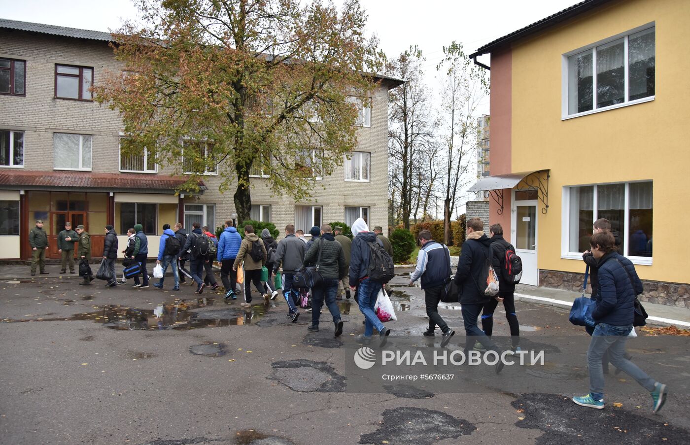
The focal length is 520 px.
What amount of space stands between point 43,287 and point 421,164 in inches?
1157

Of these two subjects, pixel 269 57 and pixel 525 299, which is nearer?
pixel 525 299

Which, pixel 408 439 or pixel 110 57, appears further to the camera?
pixel 110 57

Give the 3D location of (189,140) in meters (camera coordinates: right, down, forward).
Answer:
(-5.91, -3.13, 19.62)

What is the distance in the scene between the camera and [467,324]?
20.8ft

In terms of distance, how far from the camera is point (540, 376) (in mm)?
6047

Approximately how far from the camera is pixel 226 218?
25.9 meters

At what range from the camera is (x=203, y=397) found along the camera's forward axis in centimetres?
518

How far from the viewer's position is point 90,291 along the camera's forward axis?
525 inches

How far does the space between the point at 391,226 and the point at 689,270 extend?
35.3m

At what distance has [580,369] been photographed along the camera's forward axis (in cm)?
638

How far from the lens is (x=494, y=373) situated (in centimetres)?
613

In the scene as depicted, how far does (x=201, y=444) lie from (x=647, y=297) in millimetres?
10606

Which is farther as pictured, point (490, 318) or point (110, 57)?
point (110, 57)

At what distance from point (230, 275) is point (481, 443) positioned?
9.04 m

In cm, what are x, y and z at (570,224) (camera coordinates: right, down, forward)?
(579, 6, 1325)

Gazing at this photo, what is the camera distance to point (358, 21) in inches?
776

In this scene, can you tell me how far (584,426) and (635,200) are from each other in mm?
8740

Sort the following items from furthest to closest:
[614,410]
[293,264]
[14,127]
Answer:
[14,127] > [293,264] > [614,410]

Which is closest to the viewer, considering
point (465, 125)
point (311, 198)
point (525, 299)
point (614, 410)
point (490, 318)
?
point (614, 410)

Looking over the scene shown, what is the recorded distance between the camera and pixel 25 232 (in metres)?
22.2

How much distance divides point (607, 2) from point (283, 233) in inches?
780

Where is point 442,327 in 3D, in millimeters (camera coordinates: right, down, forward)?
(1395, 1497, 7363)
